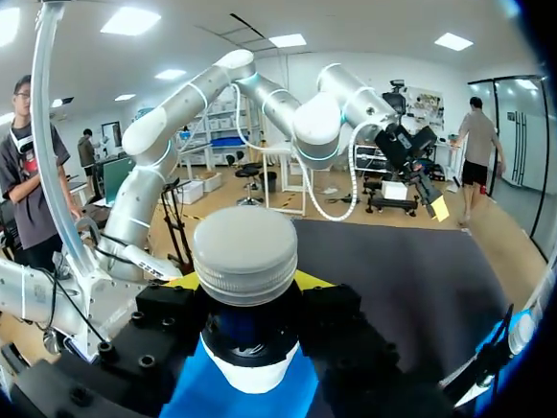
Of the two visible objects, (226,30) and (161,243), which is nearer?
(161,243)

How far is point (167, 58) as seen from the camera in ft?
8.082

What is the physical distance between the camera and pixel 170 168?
1.669 feet

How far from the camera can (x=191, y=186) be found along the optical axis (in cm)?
275.3

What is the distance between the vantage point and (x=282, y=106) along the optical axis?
1.562 feet

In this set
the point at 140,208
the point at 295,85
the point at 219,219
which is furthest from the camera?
the point at 295,85

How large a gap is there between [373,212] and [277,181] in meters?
1.543

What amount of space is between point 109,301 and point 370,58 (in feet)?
15.732

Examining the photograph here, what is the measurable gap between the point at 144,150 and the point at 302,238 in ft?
1.591

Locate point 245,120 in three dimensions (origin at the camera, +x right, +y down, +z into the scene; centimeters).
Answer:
(-66.7, -189.0, 399.1)

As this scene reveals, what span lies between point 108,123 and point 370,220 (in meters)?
6.297

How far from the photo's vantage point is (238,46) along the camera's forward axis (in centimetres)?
268.0

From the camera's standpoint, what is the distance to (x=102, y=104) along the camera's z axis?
3257 mm

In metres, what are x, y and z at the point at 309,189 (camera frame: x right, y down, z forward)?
(0.080, -0.051, 0.525)

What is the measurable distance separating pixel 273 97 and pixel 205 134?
4.416 m

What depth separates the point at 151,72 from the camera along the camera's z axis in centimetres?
285.0

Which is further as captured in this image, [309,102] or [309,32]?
[309,32]

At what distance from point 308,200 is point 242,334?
8.692 ft

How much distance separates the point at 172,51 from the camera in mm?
2236

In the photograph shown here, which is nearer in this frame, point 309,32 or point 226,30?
point 226,30

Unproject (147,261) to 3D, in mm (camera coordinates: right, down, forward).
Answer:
(-294, 124, 380)

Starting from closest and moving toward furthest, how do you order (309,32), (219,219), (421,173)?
1. (219,219)
2. (421,173)
3. (309,32)

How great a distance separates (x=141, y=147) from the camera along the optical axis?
0.400 metres
